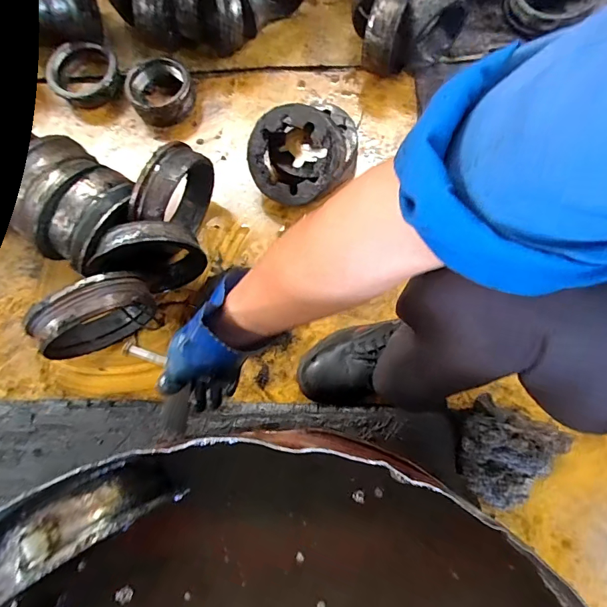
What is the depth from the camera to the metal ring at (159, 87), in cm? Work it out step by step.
Edges: (124, 91), (195, 91)
Physical size across the line of sight ~ 14.5 cm
Apparent size = 195 - 124 = 71 px
Focal length ~ 430 px
Depth = focal length * physical size / apparent size = 430 * 14.5 / 71 = 87.8 cm
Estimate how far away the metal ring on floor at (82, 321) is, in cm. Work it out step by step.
Edges: (27, 335), (146, 283)
Physical size across the line of sight ~ 20.7 cm
Apparent size = sqrt((146 - 27)**2 + (335 - 283)**2) = 130 px
Depth = focal length * physical size / apparent size = 430 * 20.7 / 130 = 68.5 cm
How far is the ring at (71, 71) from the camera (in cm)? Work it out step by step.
Edges: (45, 78), (122, 78)
Physical size across the line of sight ~ 15.7 cm
Apparent size = 122 - 45 = 77 px
Depth = focal length * physical size / apparent size = 430 * 15.7 / 77 = 87.7 cm
